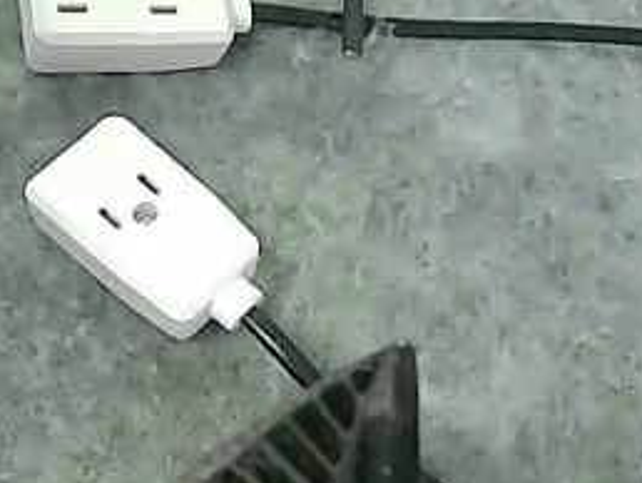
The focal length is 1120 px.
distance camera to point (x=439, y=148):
31.4cm.
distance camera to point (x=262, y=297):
28.9cm.
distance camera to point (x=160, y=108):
30.1cm.
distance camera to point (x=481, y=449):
28.8cm.
